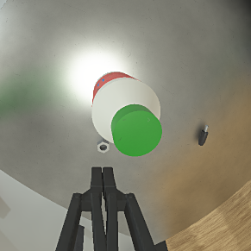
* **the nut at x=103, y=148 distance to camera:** 22 centimetres
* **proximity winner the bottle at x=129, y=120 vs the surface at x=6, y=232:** The bottle at x=129, y=120
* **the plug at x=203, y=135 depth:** 24 centimetres
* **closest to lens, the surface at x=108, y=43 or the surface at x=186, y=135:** The surface at x=108, y=43
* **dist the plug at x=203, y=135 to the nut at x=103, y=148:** 16 centimetres
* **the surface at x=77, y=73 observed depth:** 18 centimetres
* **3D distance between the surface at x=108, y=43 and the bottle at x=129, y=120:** 13 centimetres
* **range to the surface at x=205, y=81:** 21 centimetres
